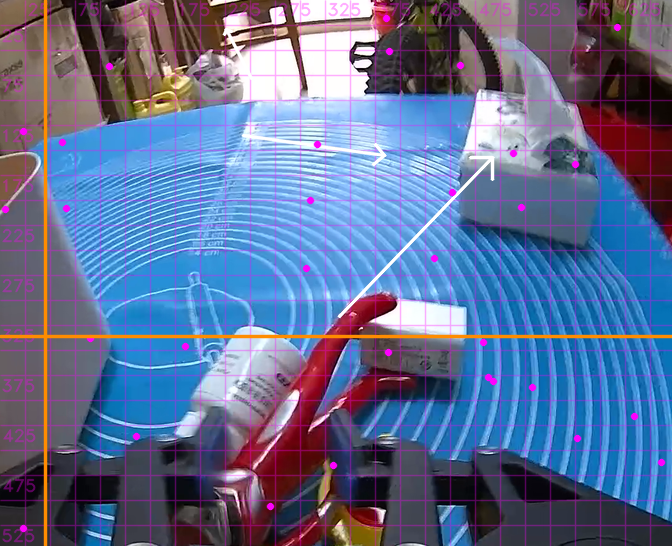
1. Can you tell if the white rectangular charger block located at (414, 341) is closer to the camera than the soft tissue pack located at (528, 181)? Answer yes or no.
Yes.
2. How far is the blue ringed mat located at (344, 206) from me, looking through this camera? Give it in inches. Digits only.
12.7
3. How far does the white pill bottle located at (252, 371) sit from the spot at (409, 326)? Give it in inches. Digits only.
2.7
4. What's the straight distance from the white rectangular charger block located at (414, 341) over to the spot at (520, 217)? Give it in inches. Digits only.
5.4
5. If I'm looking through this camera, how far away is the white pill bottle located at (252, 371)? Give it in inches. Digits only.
6.9
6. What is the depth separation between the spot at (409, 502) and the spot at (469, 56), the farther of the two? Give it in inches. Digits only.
48.4
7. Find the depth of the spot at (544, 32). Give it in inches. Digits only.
42.9
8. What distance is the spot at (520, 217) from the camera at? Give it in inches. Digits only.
11.0
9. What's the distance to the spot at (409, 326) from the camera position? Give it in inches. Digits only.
7.6
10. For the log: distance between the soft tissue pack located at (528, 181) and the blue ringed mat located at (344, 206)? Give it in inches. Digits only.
5.1
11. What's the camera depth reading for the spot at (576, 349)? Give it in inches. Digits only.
8.5
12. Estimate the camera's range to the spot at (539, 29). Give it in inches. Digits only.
42.9
